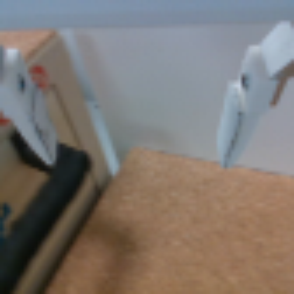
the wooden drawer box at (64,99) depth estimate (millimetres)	431
